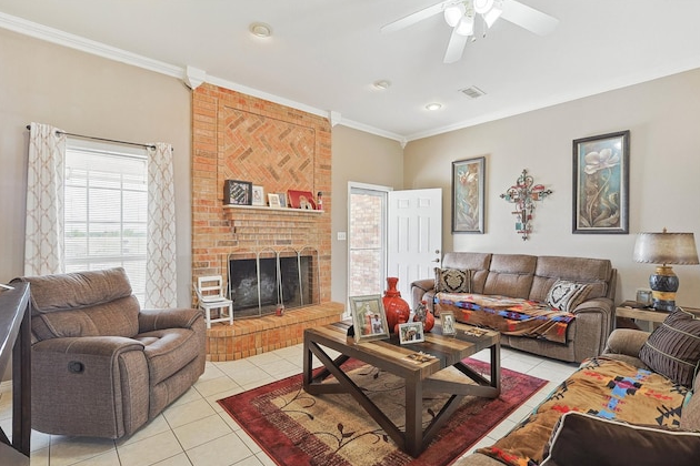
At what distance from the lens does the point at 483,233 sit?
15.6 feet

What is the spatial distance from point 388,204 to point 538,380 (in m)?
3.25

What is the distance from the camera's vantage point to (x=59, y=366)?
1975mm

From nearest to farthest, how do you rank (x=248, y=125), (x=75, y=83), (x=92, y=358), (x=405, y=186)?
(x=92, y=358), (x=75, y=83), (x=248, y=125), (x=405, y=186)

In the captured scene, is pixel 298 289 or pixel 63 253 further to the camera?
pixel 298 289

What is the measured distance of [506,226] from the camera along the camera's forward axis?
4544mm

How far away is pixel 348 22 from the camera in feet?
8.71

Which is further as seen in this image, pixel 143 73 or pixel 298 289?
pixel 298 289

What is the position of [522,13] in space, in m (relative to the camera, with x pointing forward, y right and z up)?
(2.06, 1.01, 1.28)

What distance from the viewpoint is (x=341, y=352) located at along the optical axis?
2326 mm

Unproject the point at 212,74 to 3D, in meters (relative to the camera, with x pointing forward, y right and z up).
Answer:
(3.57, -1.38, 1.60)

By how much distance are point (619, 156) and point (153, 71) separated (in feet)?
15.4

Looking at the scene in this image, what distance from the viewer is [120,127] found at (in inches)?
124

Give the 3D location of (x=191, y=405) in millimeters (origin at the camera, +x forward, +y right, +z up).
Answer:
(2451, -1094, -1194)

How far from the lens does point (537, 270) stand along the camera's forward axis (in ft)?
13.3

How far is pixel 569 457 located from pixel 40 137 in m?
3.66

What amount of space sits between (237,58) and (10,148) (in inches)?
74.4

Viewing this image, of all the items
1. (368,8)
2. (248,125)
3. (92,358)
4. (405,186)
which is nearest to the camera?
(92,358)

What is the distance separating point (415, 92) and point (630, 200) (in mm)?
2474

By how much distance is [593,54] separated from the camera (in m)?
3.07

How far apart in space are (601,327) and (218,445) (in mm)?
3110

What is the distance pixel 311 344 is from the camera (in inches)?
102
